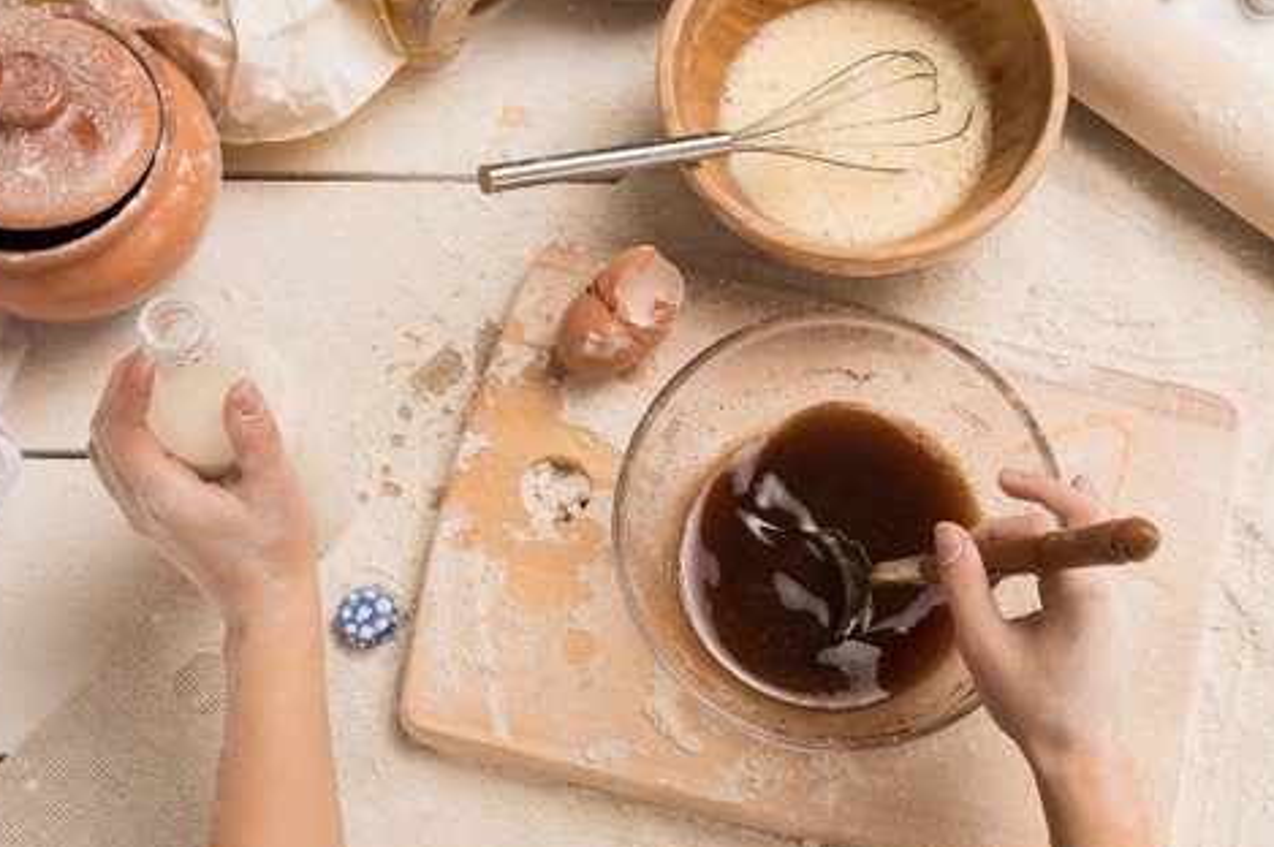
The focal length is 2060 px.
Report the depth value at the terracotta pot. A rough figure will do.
Looks like 94 centimetres.
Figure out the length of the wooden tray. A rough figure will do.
It comes to about 38 centimetres.
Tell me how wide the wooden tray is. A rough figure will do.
26 centimetres, roughly.
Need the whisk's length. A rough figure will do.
Maybe 25 centimetres.
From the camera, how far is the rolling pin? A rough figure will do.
About 105 centimetres from the camera.
